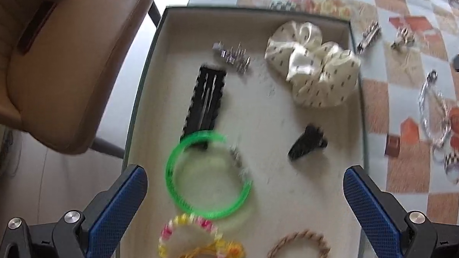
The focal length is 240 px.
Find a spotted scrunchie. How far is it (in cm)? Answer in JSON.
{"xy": [314, 68], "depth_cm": 21.2}
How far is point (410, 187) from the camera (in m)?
0.204
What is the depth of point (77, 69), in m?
0.398
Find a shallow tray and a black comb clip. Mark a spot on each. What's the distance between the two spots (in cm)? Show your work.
Shallow tray: pixel (268, 182), depth: about 20.8 cm
Black comb clip: pixel (206, 99), depth: about 22.8 cm
Offset across the image: about 9.6 cm
Depth offset = 22.8 - 20.8 = 2.0 cm
Distance = sqrt(offset across the image^2 + depth offset^2) = sqrt(9.6^2 + 2.0^2) = 9.8 cm
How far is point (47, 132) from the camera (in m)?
0.352
